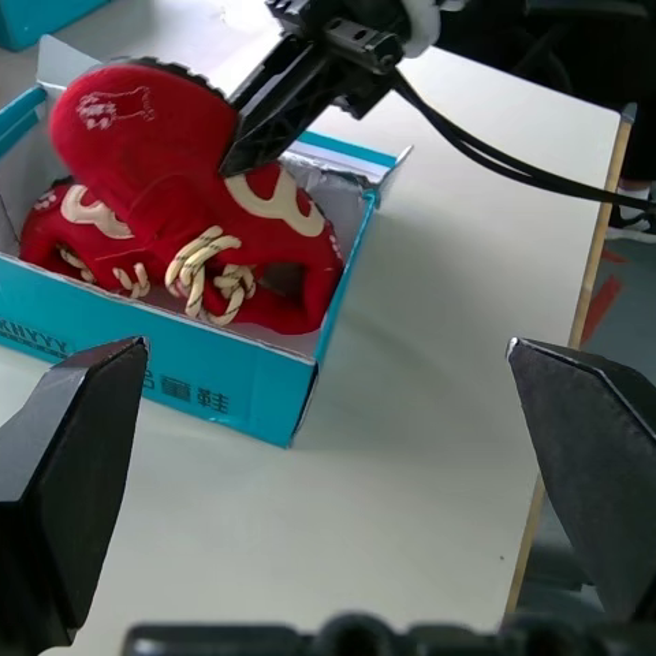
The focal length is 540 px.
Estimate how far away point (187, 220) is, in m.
0.268
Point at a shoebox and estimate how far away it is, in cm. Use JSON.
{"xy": [245, 376], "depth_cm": 24.3}
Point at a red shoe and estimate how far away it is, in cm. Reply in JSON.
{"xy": [141, 130], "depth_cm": 24.5}
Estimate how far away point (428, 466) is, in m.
0.289
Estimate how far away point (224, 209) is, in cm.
27.1
